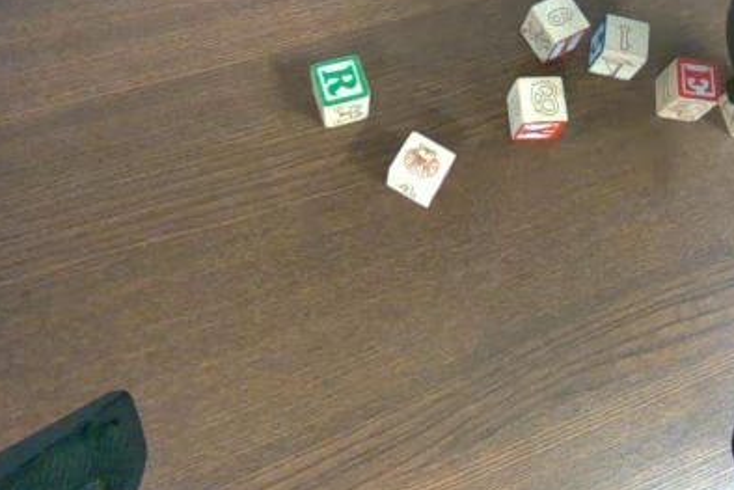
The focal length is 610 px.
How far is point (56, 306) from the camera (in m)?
0.34
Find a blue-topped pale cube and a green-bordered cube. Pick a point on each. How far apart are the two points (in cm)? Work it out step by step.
Blue-topped pale cube: at (621, 36), depth ≈ 40.4 cm
Green-bordered cube: at (339, 79), depth ≈ 36.7 cm
Gap in the image plane ≈ 18.6 cm
Depth gap = 40.4 - 36.7 = 3.7 cm
Distance = sqrt(gap in the image plane^2 + depth gap^2) = sqrt(18.6^2 + 3.7^2) = 19.0 cm
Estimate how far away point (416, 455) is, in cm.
34.0
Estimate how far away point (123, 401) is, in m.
0.09
